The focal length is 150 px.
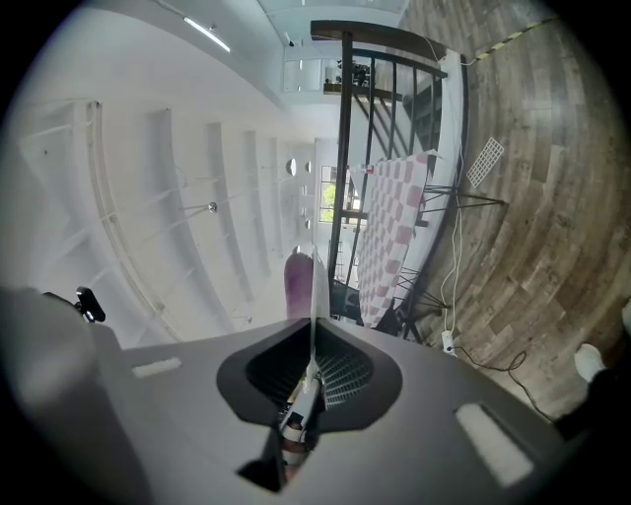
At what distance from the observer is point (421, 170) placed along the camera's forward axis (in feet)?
1.617

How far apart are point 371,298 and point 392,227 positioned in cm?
51.2

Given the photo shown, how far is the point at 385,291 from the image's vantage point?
832mm

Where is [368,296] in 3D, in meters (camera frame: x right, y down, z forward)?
(0.377, 0.350, 1.046)

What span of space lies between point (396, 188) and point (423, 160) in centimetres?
21.2

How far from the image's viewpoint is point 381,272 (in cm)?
84.1

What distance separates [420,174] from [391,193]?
23.5cm

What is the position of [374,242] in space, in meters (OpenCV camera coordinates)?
(0.412, -0.050, 1.042)

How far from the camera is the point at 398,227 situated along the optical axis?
2.131ft

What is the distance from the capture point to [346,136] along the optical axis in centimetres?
102.3

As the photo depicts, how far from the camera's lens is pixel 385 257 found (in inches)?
30.69

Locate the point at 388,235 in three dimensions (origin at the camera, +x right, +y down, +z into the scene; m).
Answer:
(0.391, -0.075, 0.767)

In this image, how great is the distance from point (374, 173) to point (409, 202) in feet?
1.856

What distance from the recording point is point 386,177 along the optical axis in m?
0.815

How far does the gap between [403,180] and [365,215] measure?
2.501 feet

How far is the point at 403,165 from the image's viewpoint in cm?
58.3

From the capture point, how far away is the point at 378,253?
0.933 metres
